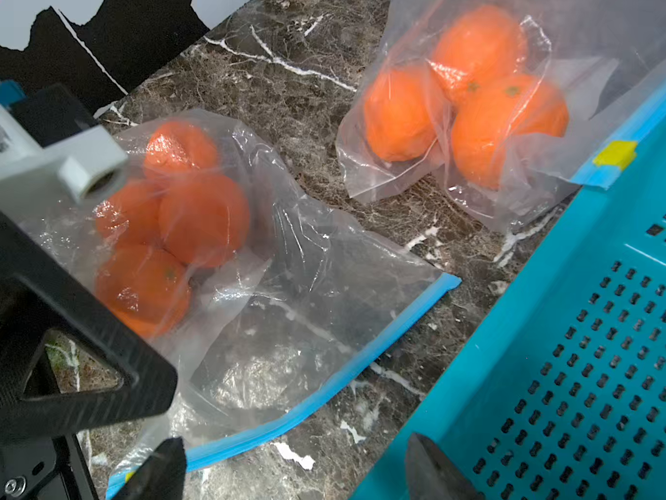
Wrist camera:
<question>Which way across the photo must the blue zip strip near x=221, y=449 be dragged so that it reaches the orange near x=520, y=103? Answer right or left.</question>
<answer>right</answer>
<question>Which sideways direction, as seen in the image, moves the gripper toward the turquoise perforated basket near x=592, y=408?</question>
<answer>right</answer>
<question>Left or right: which way does the bag near x=534, y=63 travel to reach the blue zip strip in this shot?</question>
<answer>left</answer>
<question>Would a 130 mm advance along the gripper axis move the fingertips beyond the level of the orange near x=520, y=103? (yes/no)</question>
<answer>no</answer>
